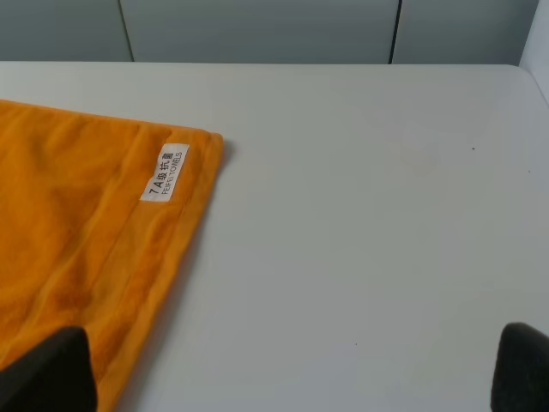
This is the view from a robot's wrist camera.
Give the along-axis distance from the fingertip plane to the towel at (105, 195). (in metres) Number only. 0.36
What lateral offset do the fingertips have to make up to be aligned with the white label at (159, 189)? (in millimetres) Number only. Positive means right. -101
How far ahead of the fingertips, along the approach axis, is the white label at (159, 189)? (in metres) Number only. 0.36
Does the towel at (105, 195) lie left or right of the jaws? left
